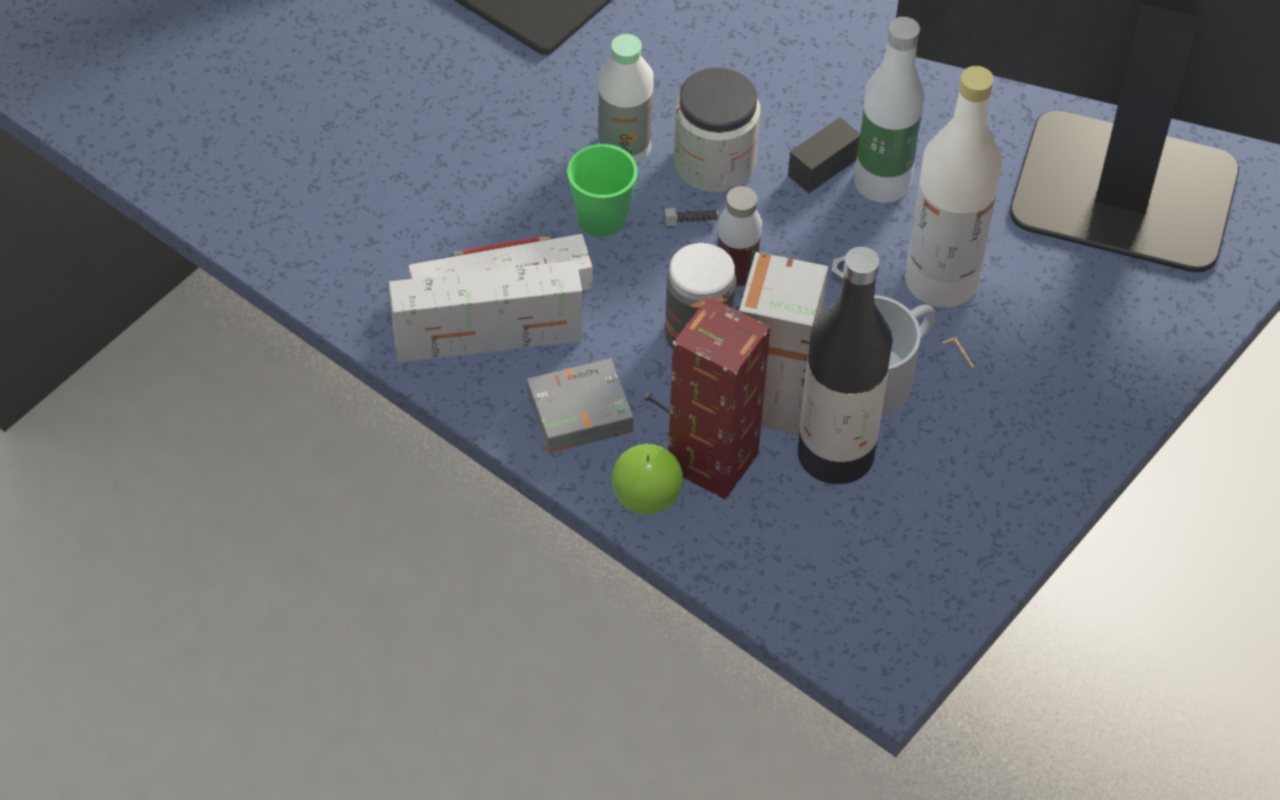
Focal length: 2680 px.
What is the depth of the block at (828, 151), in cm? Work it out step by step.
Real span ≈ 8.5 cm
Edge pixels: (790, 178), (857, 132)
Span in the image = √((857 − 790)² + (178 − 132)²) = 81 px
Distance = focal length × real span / span in the image = 2680 × 8.5 / 81 = 281.2 cm
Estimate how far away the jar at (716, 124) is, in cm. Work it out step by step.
Real span ≈ 12.9 cm
Edge pixels: (711, 191), (721, 68)
Span in the image = √((721 − 711)² + (191 − 68)²) = 123 px
Distance = focal length × real span / span in the image = 2680 × 12.9 / 123 = 281.1 cm
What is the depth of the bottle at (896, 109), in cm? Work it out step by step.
Real span ≈ 5.9 cm
Edge pixels: (864, 105), (921, 113)
Span in the image = √((921 − 864)² + (113 − 105)²) = 58 px
Distance = focal length × real span / span in the image = 2680 × 5.9 / 58 = 272.6 cm
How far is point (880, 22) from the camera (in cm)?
295.9
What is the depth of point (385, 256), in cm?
275.5
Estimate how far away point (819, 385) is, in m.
2.487
